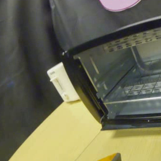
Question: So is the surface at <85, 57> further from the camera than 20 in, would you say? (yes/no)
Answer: no

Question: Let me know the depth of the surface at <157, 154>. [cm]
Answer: 19.5

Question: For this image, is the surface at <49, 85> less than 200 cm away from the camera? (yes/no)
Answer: yes

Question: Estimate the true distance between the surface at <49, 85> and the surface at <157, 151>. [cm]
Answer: 78.7

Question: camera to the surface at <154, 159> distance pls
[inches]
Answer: 7.4

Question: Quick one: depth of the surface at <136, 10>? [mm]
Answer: 620

